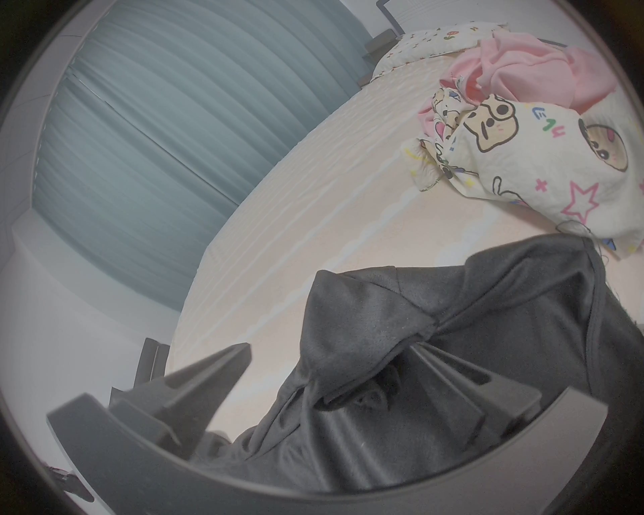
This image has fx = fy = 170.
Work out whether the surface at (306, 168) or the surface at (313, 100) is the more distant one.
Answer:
the surface at (313, 100)
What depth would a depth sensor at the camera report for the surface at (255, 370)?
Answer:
17.2 centimeters
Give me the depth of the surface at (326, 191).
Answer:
28.1 centimeters
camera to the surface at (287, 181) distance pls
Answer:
49.8 centimeters
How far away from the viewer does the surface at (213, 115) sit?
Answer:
84.6 centimeters
